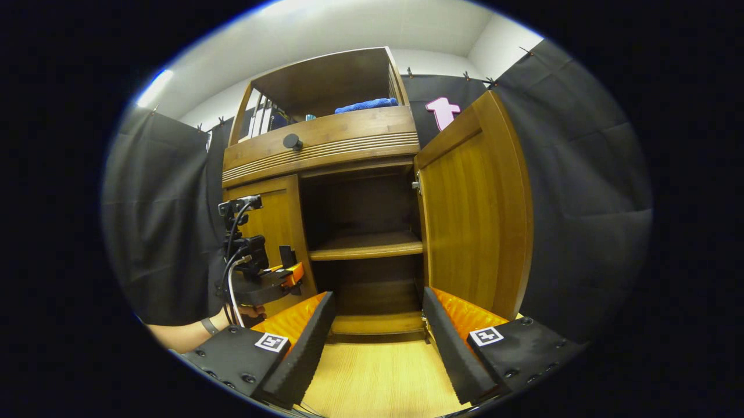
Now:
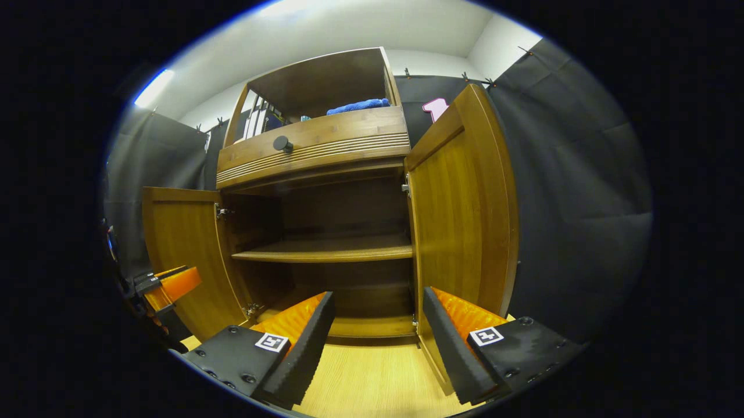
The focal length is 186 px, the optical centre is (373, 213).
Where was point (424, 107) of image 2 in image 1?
[427, 106]
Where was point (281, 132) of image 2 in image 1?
[290, 130]
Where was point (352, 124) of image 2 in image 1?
[362, 123]
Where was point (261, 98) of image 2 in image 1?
[265, 97]
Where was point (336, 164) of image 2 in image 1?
[346, 162]
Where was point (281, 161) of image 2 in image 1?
[290, 159]
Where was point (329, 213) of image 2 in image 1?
[335, 212]
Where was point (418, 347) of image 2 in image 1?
[427, 342]
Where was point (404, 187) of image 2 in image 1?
[415, 184]
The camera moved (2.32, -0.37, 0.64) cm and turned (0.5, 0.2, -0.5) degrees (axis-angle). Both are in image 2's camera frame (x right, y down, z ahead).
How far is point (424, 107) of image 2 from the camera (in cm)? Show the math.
Match in image 1: (427, 106)
Lens distortion: too large to triangulate
Depth: about 83.4 cm
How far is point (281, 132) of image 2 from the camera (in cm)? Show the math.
Match in image 1: (290, 130)
Lens distortion: too large to triangulate
Depth: about 42.0 cm
